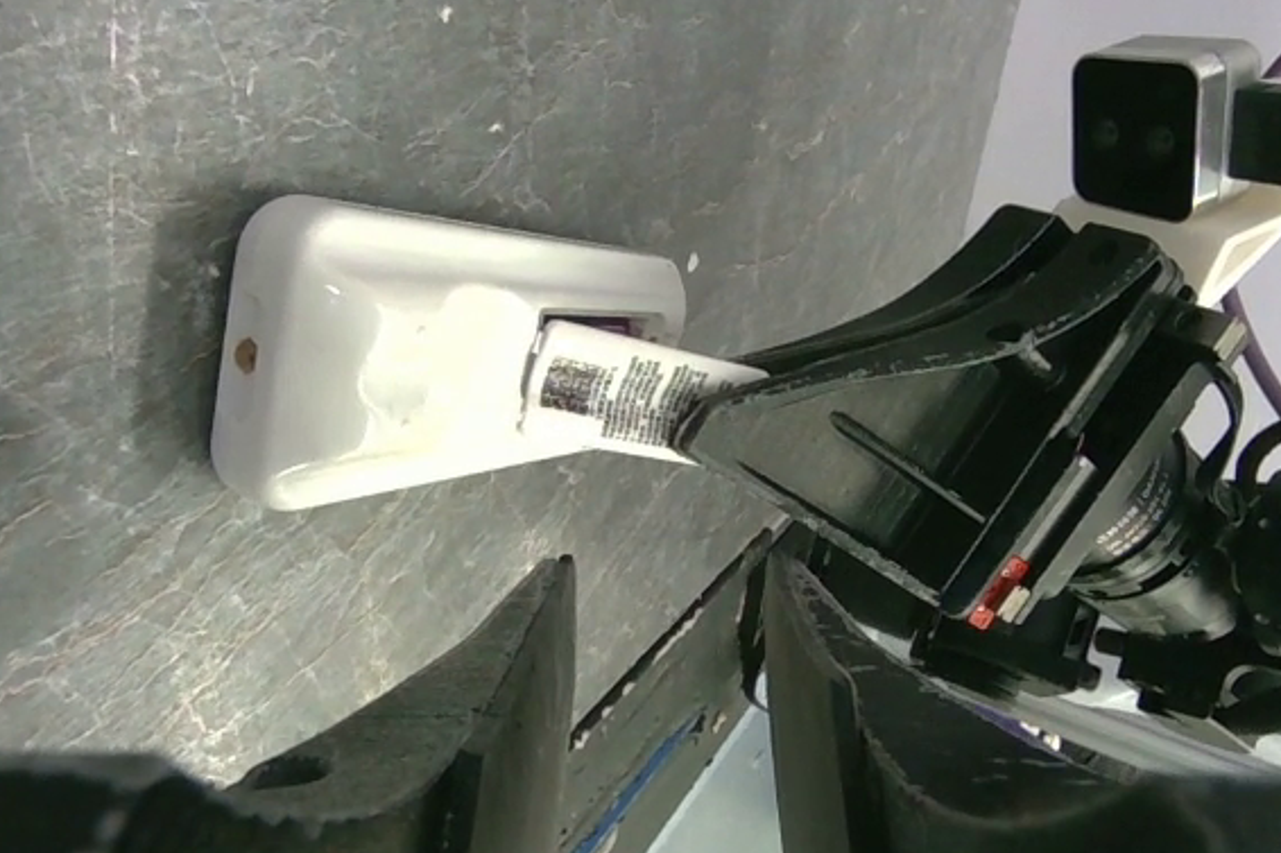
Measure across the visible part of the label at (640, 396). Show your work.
True size ~ 2.4 cm
Opposite edges: (626, 454), (654, 344)
Size in pixels = sqrt((654 - 626)**2 + (454 - 344)**2) = 114 px
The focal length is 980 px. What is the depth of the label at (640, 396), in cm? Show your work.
Distance = focal length * true size / size in pixels = 980 * 2.4 / 114 = 20.6 cm
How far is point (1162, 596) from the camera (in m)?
0.28
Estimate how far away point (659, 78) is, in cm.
24.6
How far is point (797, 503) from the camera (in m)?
0.22
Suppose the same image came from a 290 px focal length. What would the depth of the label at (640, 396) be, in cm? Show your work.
Distance = focal length * true size / size in pixels = 290 * 2.4 / 114 = 6.1 cm
